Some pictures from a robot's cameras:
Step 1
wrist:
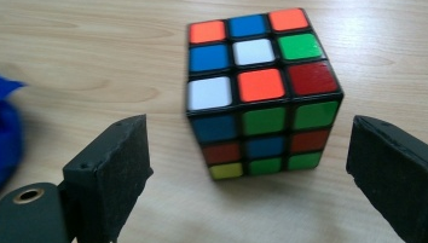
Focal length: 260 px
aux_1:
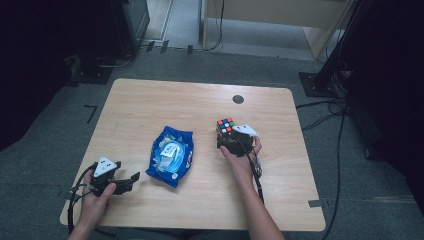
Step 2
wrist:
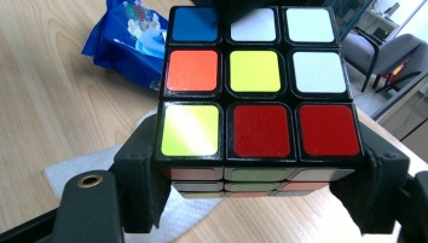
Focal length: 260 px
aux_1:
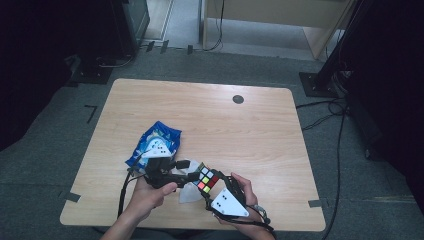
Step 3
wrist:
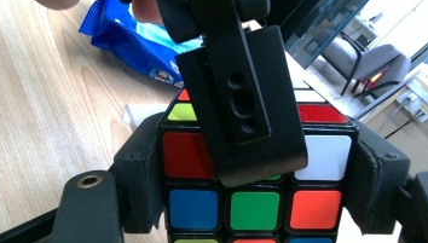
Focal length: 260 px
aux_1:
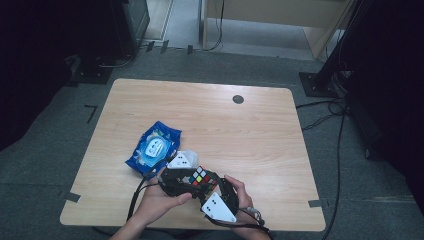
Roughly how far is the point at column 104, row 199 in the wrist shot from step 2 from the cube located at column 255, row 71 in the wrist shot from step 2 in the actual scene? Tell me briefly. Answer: Looks like 0.053 meters.
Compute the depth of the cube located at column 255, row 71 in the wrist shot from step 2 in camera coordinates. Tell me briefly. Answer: Approximately 0.079 meters.
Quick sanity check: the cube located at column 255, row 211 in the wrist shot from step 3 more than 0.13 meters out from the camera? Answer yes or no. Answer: No.
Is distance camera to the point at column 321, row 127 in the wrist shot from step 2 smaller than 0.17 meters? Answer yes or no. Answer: Yes.
